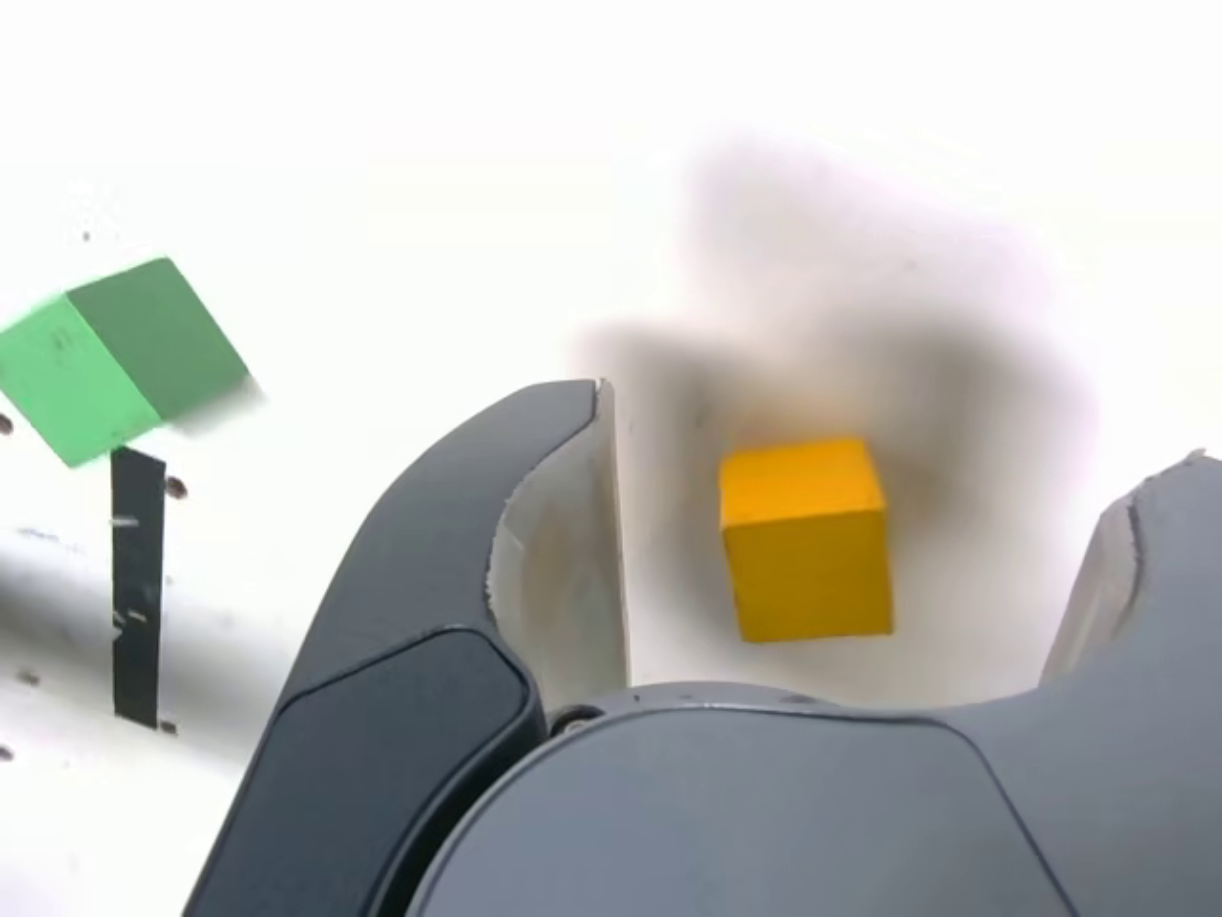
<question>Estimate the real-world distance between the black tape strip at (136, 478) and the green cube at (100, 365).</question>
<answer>around 8.4 cm</answer>
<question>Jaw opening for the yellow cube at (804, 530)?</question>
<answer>around 3.7 cm</answer>
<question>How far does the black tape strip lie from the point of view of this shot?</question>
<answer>around 26.3 cm</answer>
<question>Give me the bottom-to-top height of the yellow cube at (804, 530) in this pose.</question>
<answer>around 4.8 cm</answer>
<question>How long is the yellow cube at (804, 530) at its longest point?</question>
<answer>around 5.4 cm</answer>
